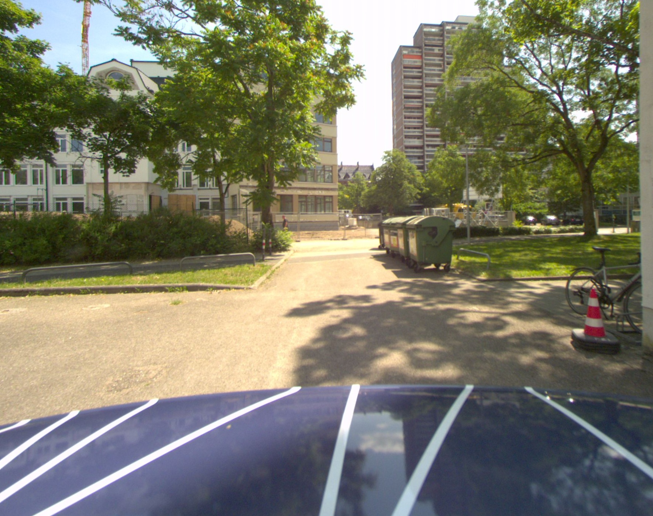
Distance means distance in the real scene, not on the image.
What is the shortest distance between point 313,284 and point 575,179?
78.7 feet

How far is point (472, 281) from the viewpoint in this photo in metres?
7.71

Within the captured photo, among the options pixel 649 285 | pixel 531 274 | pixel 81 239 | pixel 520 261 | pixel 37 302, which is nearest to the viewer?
pixel 649 285

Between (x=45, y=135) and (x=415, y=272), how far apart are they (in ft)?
45.7

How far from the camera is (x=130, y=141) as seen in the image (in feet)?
44.4

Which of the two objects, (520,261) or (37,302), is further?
(520,261)

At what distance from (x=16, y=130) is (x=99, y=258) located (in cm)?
520

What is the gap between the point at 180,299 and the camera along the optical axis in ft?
23.0

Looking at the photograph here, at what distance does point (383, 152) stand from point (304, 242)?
35.8m

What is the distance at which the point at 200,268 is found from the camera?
36.6 ft

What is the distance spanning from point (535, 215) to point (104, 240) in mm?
60691

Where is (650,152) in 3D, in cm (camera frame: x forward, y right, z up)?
(287, 314, 100)

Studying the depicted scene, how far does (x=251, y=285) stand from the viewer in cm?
793

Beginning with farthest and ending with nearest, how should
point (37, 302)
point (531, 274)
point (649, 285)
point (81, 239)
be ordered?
point (81, 239), point (531, 274), point (37, 302), point (649, 285)

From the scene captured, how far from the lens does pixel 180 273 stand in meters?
9.40

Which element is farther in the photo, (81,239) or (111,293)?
(81,239)

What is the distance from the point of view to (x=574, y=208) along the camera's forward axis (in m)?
48.7

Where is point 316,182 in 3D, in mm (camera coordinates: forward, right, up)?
(44306, -1133, 10208)

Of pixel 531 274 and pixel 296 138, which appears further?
pixel 296 138

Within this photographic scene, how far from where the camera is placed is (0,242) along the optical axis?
37.6 ft

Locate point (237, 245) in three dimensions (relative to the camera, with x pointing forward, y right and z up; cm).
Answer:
(1473, -365, 58)

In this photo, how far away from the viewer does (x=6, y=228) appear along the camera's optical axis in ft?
39.7

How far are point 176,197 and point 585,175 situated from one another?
44.4 metres
